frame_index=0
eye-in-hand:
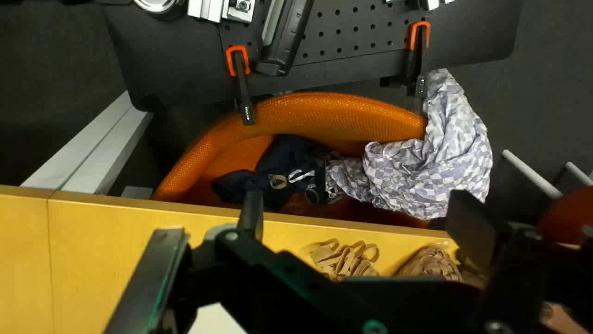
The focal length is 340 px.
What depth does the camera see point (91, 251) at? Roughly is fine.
586 mm.
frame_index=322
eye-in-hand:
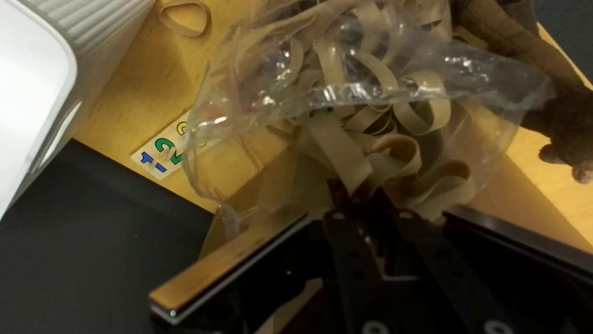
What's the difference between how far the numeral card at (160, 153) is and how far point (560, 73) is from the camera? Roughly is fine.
203 mm.
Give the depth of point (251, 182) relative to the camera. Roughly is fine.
470 mm.
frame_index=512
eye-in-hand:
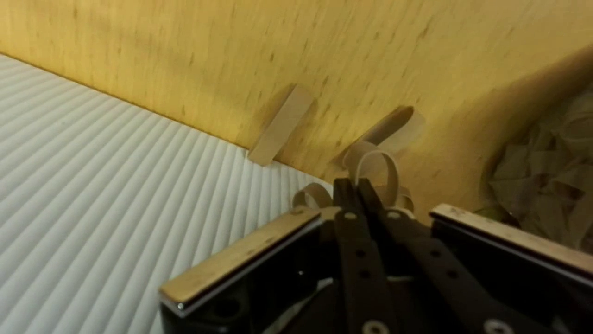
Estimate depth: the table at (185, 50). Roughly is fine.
192 mm.
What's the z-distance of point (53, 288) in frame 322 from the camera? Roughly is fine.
393 mm.
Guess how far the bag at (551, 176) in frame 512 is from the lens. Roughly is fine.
175 mm.
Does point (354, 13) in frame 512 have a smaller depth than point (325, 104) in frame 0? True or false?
True.
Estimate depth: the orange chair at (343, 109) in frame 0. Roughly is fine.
553 mm.
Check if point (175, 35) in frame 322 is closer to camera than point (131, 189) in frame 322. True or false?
True.
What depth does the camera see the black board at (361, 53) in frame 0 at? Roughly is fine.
517 mm.
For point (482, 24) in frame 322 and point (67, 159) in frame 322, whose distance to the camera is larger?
Point (67, 159) in frame 322.
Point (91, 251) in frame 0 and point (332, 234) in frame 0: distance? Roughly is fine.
426 mm.
